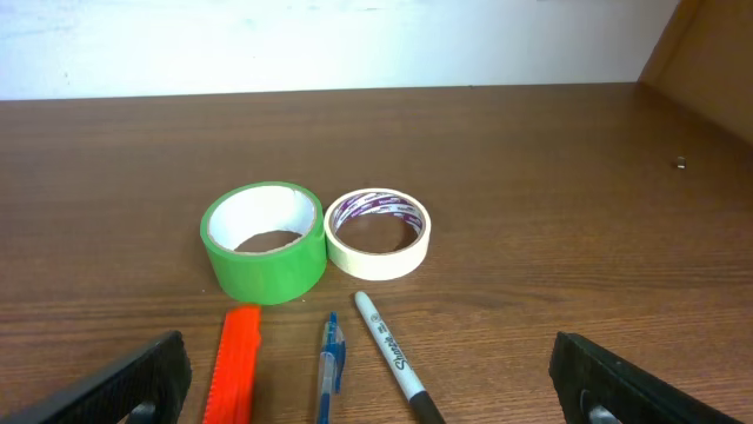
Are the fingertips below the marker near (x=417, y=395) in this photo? no
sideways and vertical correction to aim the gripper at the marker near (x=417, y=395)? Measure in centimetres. right by 2.6 centimetres and down by 12.1 centimetres
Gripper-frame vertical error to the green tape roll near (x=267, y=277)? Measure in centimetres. down by 8.0 centimetres
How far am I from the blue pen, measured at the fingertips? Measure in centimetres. roughly 17.0 centimetres
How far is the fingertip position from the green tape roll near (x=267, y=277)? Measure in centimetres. roughly 18.4 centimetres
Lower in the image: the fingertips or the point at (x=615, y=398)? the point at (x=615, y=398)
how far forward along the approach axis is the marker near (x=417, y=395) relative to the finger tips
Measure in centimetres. roughly 8.8 centimetres
